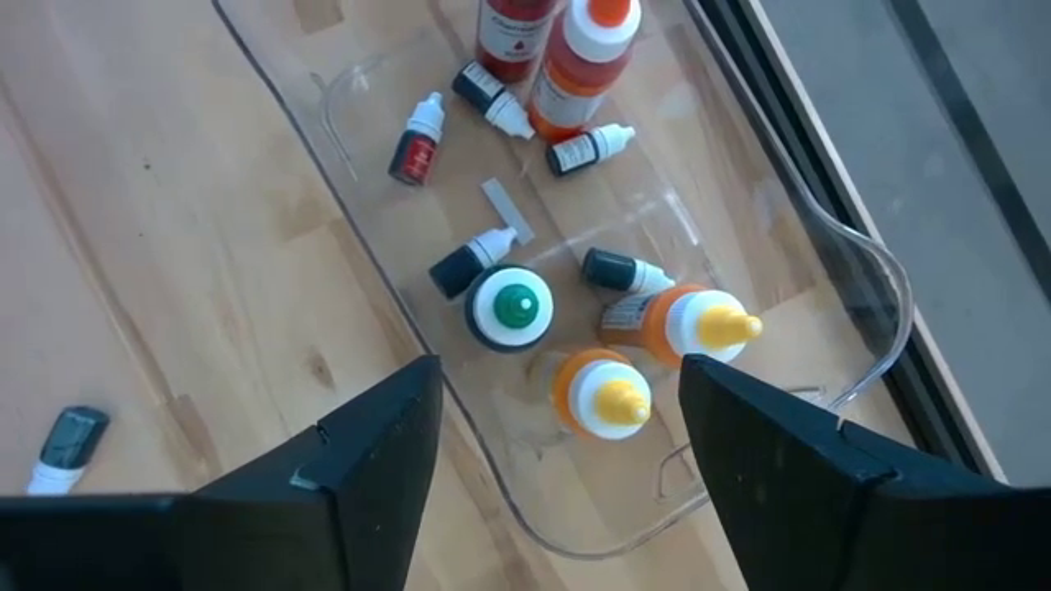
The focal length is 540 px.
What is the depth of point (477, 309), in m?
0.186
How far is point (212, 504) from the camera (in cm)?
3.9
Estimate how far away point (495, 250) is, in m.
0.268
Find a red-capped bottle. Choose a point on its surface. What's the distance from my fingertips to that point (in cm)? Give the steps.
Where the fingertips would meet: pixel (576, 386), depth ≈ 10.9 cm
Red-capped bottle: pixel (578, 68), depth ≈ 21.6 cm
Ahead = object depth − fingertip depth = 21.6 − 10.9 = 10.7 cm
Right of the fingertips ≈ 1.1 cm
Down from the fingertips ≈ -11.1 cm
Straight-line distance = √(ahead² + right² + down²) = √(10.7² + 1.1² + (-11.1)²) = 15.5 cm
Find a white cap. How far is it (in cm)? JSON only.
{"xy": [429, 115], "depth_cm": 26.8}
